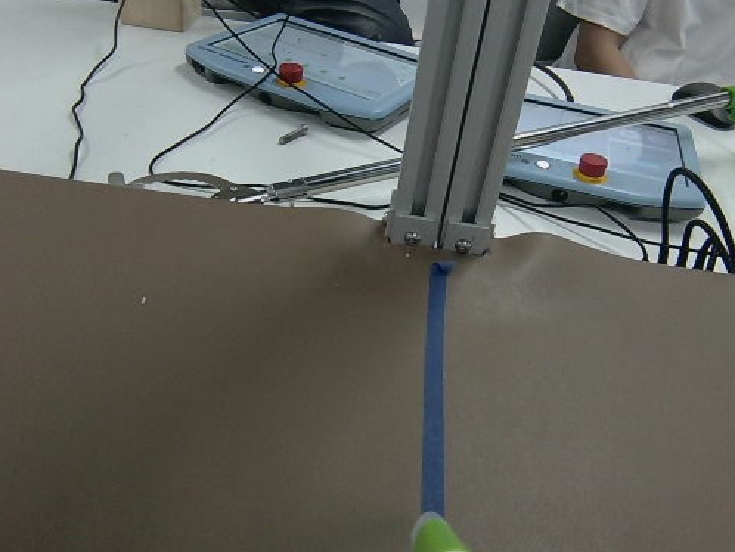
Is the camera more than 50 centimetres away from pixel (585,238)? yes
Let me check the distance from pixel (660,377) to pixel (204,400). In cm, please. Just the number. 24.4
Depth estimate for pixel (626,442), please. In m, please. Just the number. 0.333
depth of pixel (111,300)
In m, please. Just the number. 0.376
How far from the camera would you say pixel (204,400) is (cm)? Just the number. 32.6
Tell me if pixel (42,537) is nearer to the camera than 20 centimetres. no
